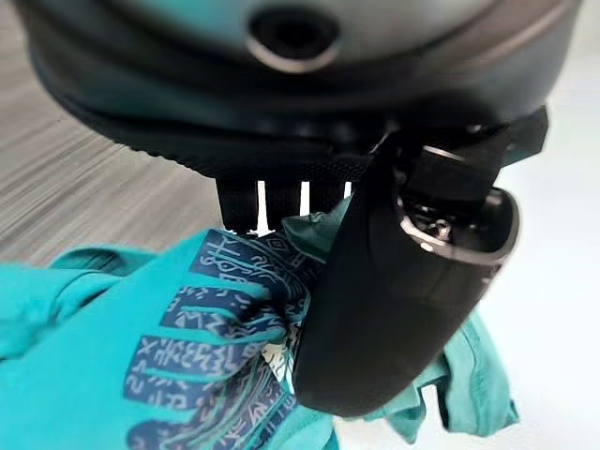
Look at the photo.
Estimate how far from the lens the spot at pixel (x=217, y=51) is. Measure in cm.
5.2cm
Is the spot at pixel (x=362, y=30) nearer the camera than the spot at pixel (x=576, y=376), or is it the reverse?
The spot at pixel (x=362, y=30)
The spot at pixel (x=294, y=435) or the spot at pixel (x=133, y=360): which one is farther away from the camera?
The spot at pixel (x=294, y=435)
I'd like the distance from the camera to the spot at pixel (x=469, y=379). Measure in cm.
9.3cm
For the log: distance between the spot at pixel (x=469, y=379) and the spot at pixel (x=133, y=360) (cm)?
10.3cm
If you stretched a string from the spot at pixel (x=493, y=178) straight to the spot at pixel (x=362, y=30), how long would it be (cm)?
3.9cm
